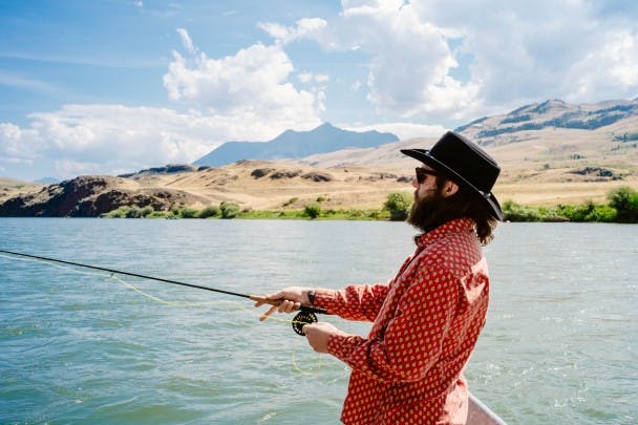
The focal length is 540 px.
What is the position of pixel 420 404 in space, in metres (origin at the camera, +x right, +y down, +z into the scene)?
(0.51, 0.96, 2.72)

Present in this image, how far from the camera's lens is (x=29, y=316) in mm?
14023

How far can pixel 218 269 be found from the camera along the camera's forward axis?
78.4ft

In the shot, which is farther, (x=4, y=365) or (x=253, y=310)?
(x=253, y=310)

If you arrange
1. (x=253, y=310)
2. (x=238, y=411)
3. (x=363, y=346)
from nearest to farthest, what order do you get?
(x=363, y=346) → (x=238, y=411) → (x=253, y=310)

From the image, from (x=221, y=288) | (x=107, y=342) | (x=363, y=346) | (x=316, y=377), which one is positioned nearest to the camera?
(x=363, y=346)

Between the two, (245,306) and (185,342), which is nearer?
(185,342)

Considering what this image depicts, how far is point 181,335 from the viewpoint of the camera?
12.2 m

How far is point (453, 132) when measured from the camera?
9.59ft

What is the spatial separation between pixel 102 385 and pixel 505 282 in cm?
1568

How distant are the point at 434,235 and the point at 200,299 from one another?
48.3 ft

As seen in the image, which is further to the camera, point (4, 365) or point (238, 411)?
point (4, 365)

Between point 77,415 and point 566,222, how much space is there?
65.2 meters

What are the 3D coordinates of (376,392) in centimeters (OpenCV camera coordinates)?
(30, 94, 283)

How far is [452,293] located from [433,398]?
0.63 metres

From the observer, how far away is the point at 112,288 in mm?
18703

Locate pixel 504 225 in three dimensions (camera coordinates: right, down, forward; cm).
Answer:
(2119, 144, 6209)

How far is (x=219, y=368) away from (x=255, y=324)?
3425 mm

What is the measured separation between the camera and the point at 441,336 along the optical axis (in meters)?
2.46

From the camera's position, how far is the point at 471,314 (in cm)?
261

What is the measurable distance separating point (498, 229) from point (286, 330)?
145 feet

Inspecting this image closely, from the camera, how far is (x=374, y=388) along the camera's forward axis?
2.84 metres

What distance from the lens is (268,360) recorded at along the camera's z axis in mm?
10586
